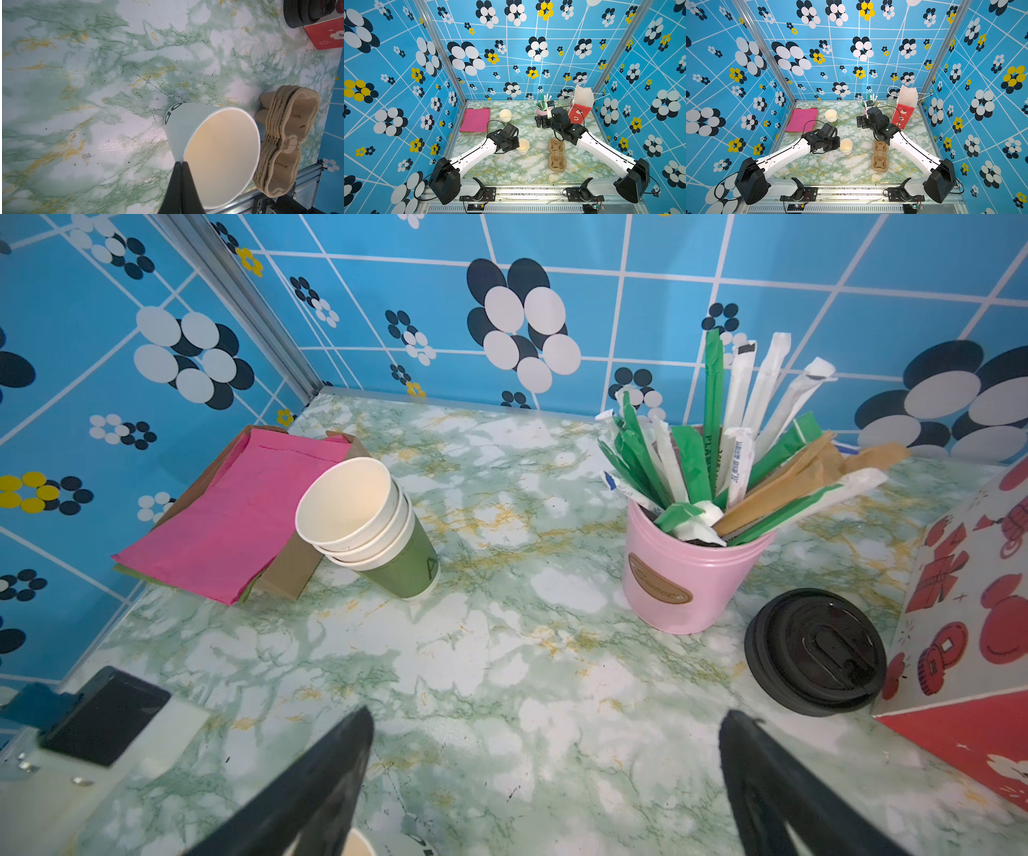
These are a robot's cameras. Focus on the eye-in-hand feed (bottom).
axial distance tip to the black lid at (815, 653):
15.5 centimeters
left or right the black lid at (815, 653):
Right
